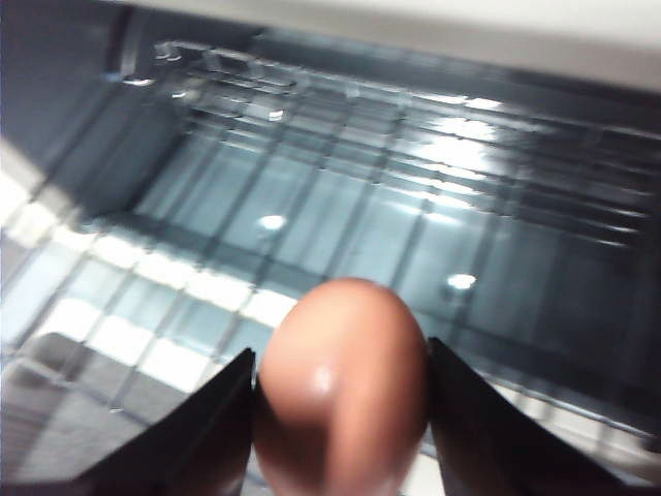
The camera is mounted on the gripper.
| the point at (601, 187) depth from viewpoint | 0.227 meters. |
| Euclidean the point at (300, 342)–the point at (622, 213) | 0.188 meters. |
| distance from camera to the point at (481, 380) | 0.098 meters. |
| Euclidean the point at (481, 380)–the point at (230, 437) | 0.053 meters. |
